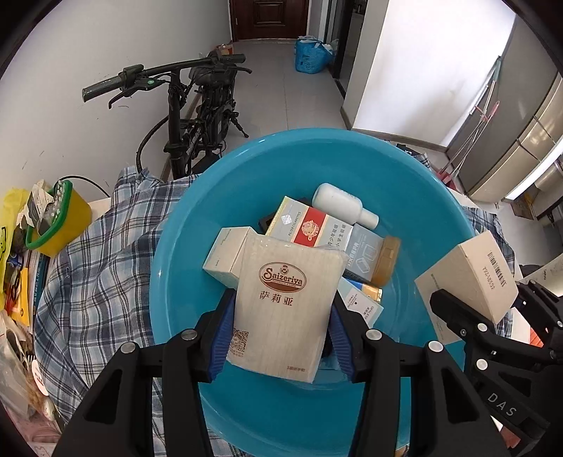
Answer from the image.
- Given 80 mm, is the teal basin at column 183, row 281 nearer the camera than that? Return a boolean.
- false
- Could you estimate how far the Saizeriya tissue pack at column 285, row 306 is from the camera? Roughly is fine.
- Roughly 105 mm from the viewpoint.
- what's the real distance the spot at column 196, row 162 to the teal basin at column 183, row 281
Roughly is fine.
- My estimate is 1183 mm.
- I'm trying to figure out if the cream carton at column 229, row 256 or the white bottle at column 341, row 206 is closer to the camera. Which?
- the cream carton
